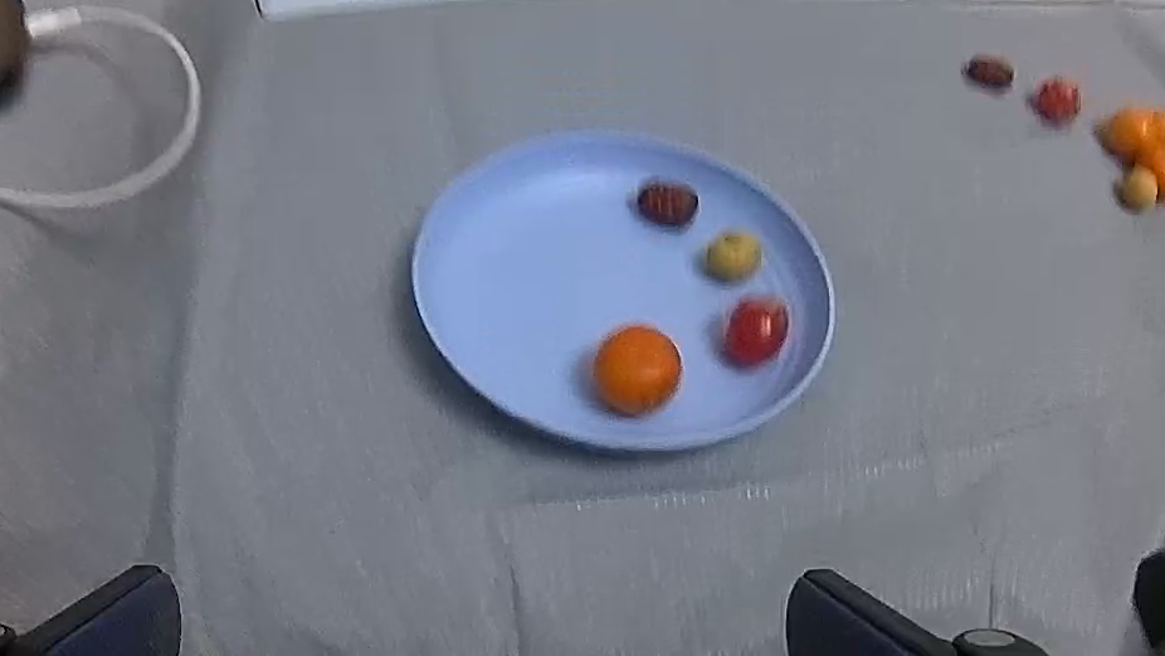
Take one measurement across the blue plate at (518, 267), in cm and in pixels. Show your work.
True size ≈ 20.0 cm
Opposite edges: (416, 238), (828, 353)
Size in pixels = √((828 − 416)² + (353 − 238)²) = 428 px
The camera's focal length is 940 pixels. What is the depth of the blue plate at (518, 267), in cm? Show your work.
Depth = focal length × true size ÷ size in pixels = 940 × 20.0 ÷ 428 = 43.9 cm
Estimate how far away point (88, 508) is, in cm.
30.7
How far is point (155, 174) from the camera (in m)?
0.323
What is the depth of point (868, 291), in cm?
45.3
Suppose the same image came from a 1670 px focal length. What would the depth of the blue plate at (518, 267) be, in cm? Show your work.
Depth = focal length × true size ÷ size in pixels = 1670 × 20.0 ÷ 428 = 78.0 cm
